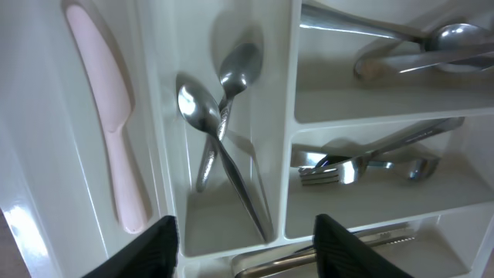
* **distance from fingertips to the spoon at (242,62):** 12.6 centimeters
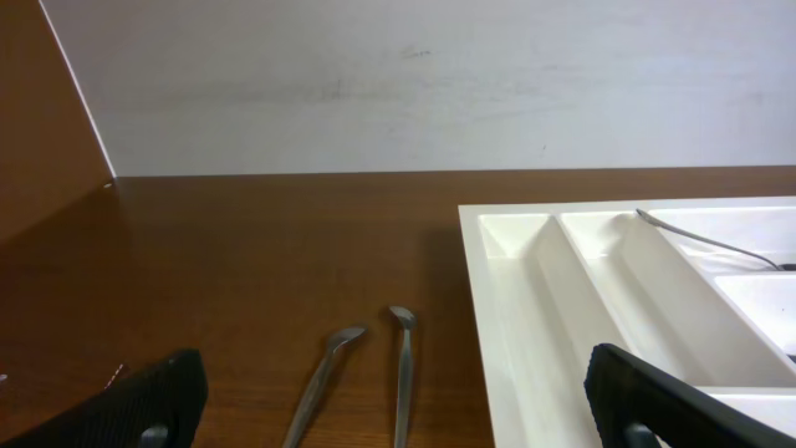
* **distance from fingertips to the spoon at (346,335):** 25.2 centimeters
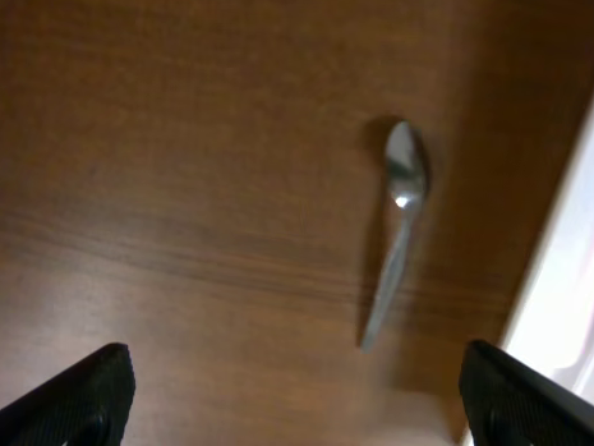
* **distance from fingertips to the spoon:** 14.0 centimeters
